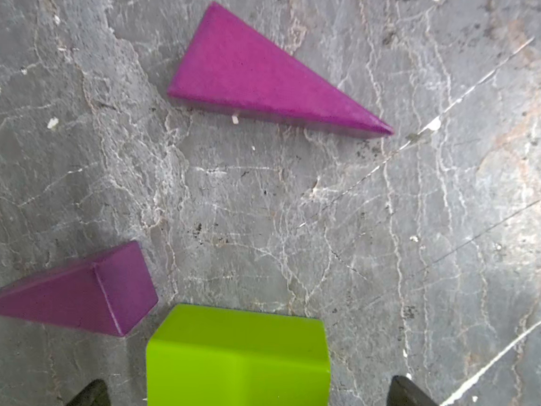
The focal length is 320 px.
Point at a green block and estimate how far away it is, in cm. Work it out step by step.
Pixel: (237, 368)
Opposite edges: (147, 365), (329, 386)
Size in the image = sqrt((329 - 147)^2 + (386 - 365)^2) = 183 px
Real size ≈ 5.9 cm
Distance from the camera = focal length * real size / size in the image = 320 * 5.9 / 183 = 10.3 cm
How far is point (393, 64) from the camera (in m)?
0.105
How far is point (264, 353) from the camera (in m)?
0.101
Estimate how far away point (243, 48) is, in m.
0.083
